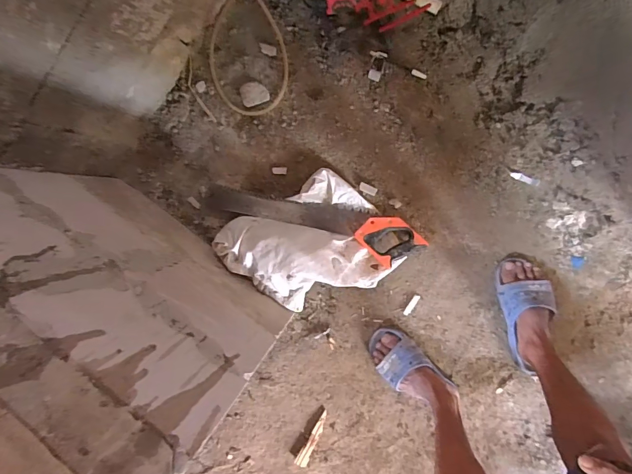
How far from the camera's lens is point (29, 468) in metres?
0.326

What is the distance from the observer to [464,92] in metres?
0.961

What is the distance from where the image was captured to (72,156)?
0.918 meters

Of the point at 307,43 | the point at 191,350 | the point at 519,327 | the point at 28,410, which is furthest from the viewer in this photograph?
the point at 307,43

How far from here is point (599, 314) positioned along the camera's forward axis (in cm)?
95.5

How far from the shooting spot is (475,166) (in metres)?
0.969

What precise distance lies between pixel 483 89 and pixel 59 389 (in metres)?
1.002

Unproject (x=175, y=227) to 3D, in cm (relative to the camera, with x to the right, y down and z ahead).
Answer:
(-36.3, -2.5, 102.5)

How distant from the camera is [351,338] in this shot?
1053 mm

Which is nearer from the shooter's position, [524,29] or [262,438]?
[524,29]

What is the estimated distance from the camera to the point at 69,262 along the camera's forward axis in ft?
2.022

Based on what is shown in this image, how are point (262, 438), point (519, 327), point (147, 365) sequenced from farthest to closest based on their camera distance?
point (262, 438)
point (519, 327)
point (147, 365)

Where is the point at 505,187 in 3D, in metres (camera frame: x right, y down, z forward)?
(0.459, -0.120, 0.956)

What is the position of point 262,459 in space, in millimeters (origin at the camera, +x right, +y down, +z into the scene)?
(-153, 640, 1137)

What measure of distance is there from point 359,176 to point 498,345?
21.72 inches

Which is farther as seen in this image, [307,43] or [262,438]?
[262,438]

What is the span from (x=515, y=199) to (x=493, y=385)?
1.547ft

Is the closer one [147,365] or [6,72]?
[147,365]

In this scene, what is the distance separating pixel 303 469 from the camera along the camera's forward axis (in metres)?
1.122

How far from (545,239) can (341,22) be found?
72.7 centimetres

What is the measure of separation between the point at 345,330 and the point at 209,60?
2.593ft

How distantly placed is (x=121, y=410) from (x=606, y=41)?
1.210 metres

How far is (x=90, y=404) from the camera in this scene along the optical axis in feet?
1.425
